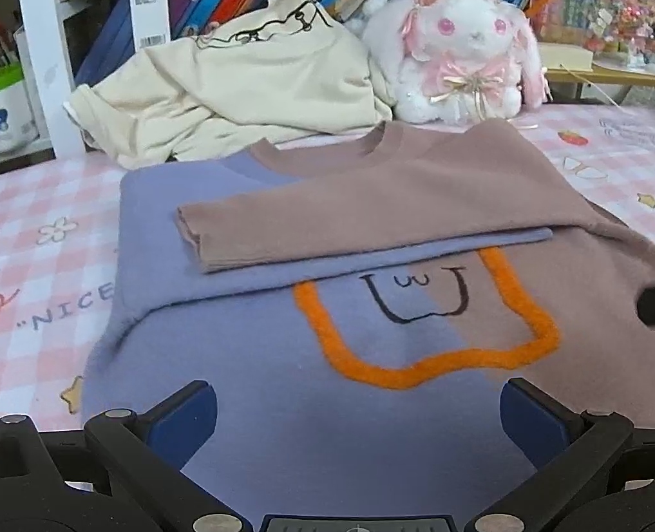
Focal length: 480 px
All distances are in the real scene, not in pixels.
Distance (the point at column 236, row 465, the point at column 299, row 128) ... 36 centimeters
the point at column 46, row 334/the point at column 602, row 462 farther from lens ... the point at column 46, row 334
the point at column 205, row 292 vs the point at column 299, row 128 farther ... the point at column 299, row 128
